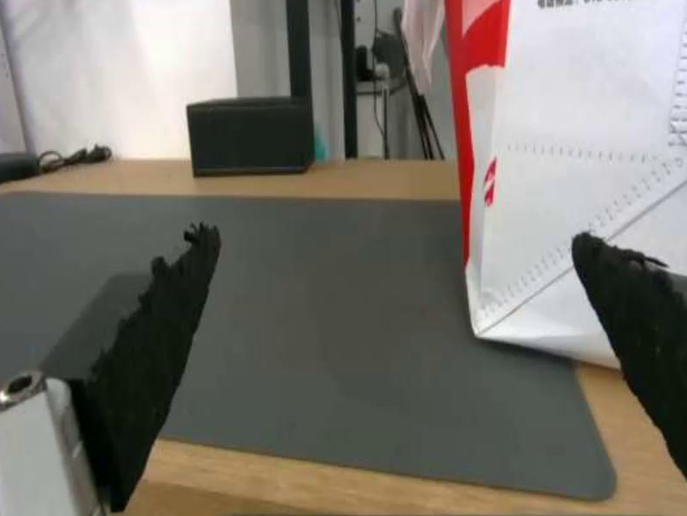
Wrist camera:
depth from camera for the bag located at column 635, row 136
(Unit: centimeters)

21.1 cm.

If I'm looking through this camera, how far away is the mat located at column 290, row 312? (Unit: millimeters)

It's roughly 359 mm from the lens.

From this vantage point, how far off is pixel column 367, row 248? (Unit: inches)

Somewhere near 18.1 in.

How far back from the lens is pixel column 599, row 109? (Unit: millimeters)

Estimated at 217 mm.

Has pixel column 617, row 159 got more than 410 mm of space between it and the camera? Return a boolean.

false

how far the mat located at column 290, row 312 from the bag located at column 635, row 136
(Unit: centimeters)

~25.9 cm

